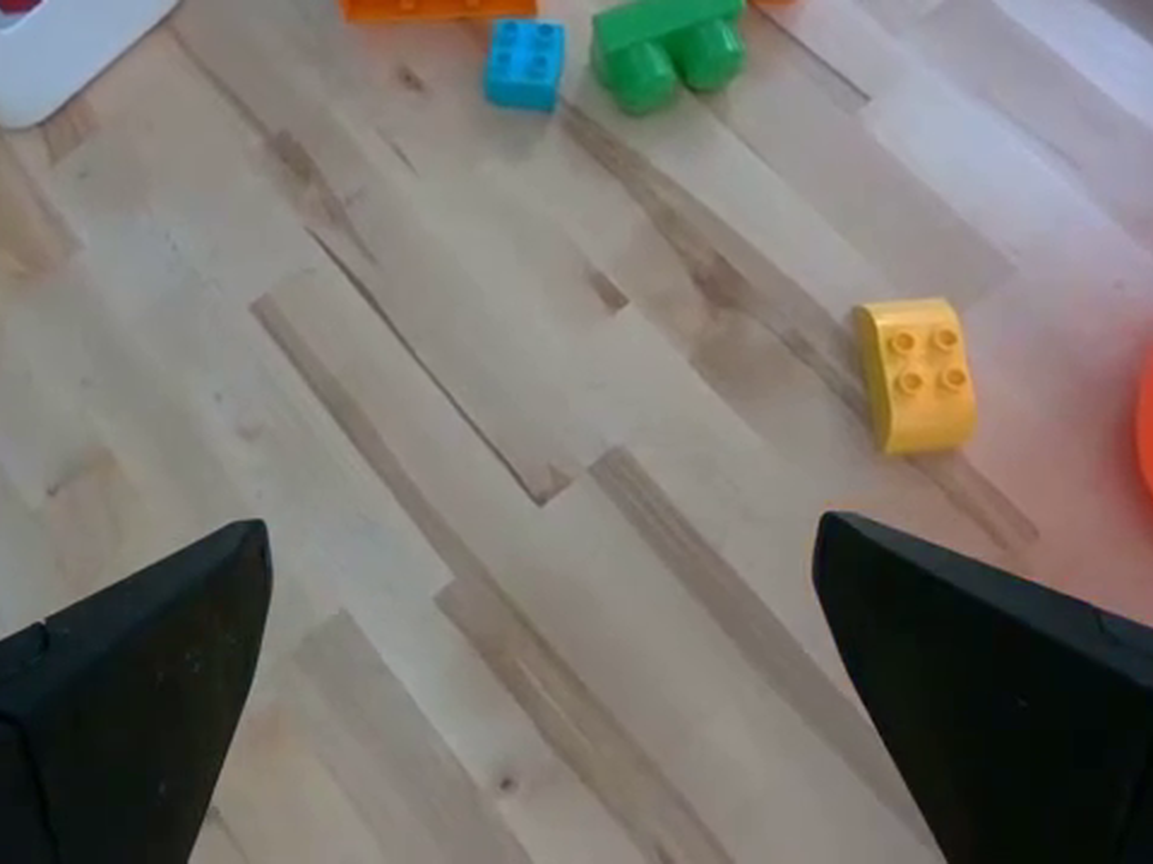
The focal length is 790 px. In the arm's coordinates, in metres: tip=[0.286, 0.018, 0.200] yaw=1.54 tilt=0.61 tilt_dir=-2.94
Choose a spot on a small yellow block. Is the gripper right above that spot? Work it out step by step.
Small yellow block: pixel (921, 397)
Spot straight below the gripper: (600, 592)
Offset right in the image ≈ 0.125 m
Offset up in the image ≈ 0.072 m
Image right, in the arm's axes = (cos(yaw), sin(yaw)) = (cos(1.54), sin(1.54)) = (0.031, 1.000)
Image up, in the arm's axes = (-sin(yaw), cos(yaw)) = (-1.000, 0.031)
Move = offset right * image right + offset up * image up = 0.125 * (0.031, 1.000) + 0.072 * (-1.000, 0.031) = (-0.068, 0.127) m
Target = tip + move = (0.286, 0.018) + (-0.068, 0.127) = (0.218, 0.145) m
Distance to move = sqrt((-0.068)^2 + 0.127^2) = 0.144 m
Lined up (within 0.02 m)? 0.144 >= 0.02, so no
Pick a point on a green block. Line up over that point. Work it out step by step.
Green block: pixel (666, 39)
Spot straight below the gripper: (600, 592)
Offset right in the image ≈ 0.037 m
Offset up in the image ≈ 0.231 m
Image right, in the arm's axes = (cos(yaw), sin(yaw)) = (cos(1.54), sin(1.54)) = (0.031, 1.000)
Image up, in the arm's axes = (-sin(yaw), cos(yaw)) = (-1.000, 0.031)
Move = offset right * image right + offset up * image up = 0.037 * (0.031, 1.000) + 0.231 * (-1.000, 0.031) = (-0.230, 0.044) m
Target = tip + move = (0.286, 0.018) + (-0.230, 0.044) = (0.056, 0.062) m
Distance to move = sqrt((-0.230)^2 + 0.044^2) = 0.234 m
Lined up before moving (within 0.02 m)? 0.234 >= 0.02, so no
